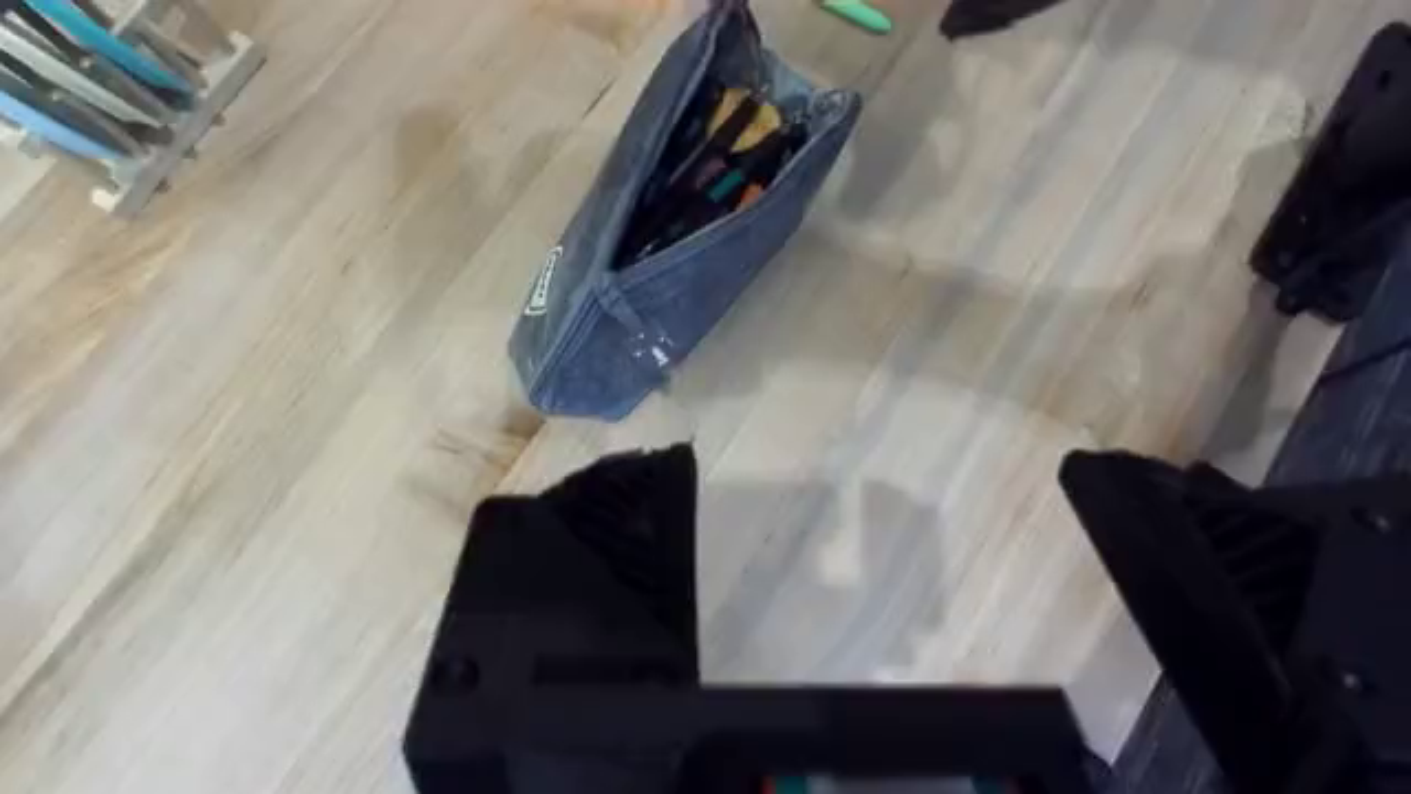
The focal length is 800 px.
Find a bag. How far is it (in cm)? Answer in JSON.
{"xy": [620, 316], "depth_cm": 36.7}
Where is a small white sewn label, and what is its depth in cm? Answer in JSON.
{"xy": [536, 307], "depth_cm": 41.5}
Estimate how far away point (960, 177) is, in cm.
48.7
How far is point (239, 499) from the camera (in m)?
0.43
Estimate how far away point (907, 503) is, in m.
0.45
